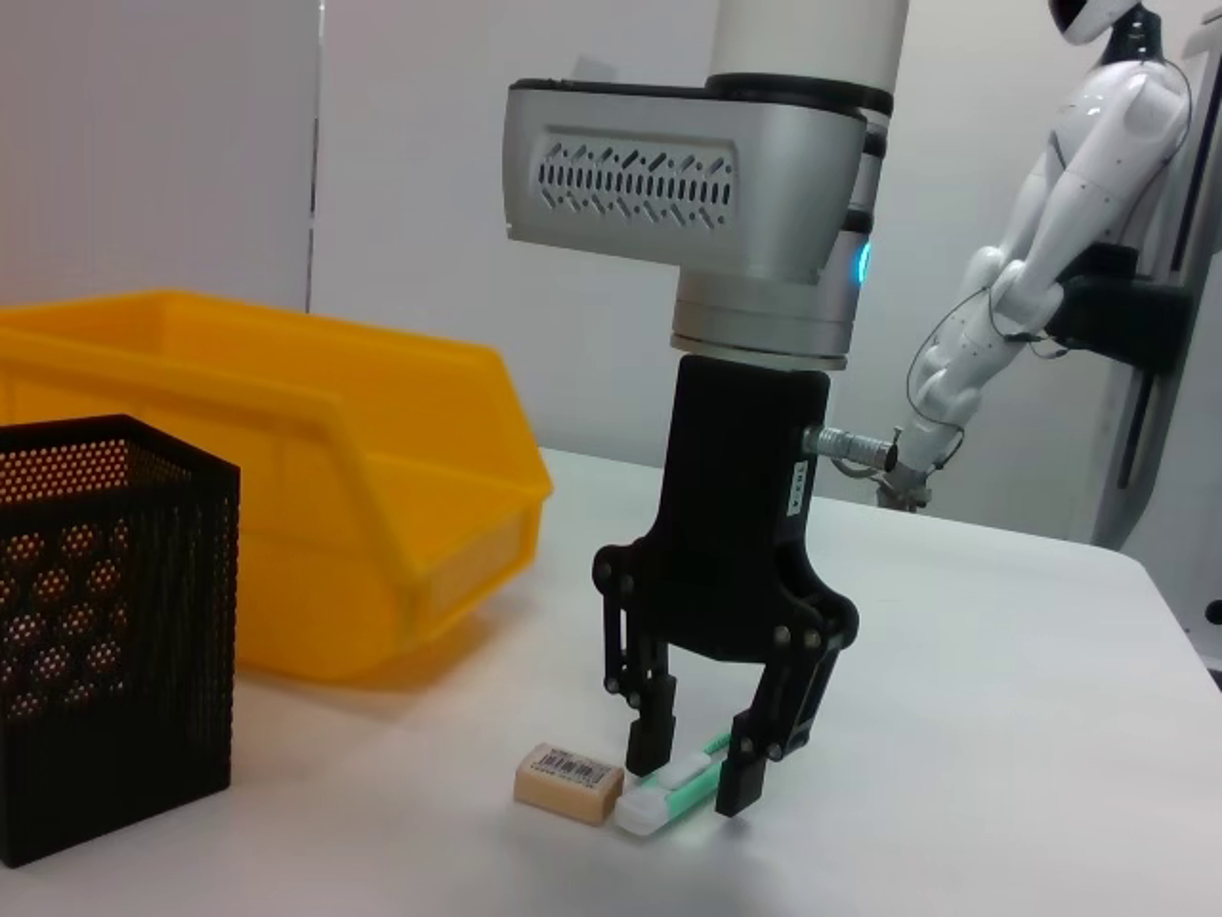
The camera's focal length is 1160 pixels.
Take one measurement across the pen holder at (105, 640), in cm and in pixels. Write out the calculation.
Real size ≈ 13.3 cm
Edge pixels: (120, 415), (120, 828)
Size in the image = 828 - 415 = 413 px
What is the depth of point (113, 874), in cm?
33.5
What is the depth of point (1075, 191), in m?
1.763
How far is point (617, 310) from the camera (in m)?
0.835
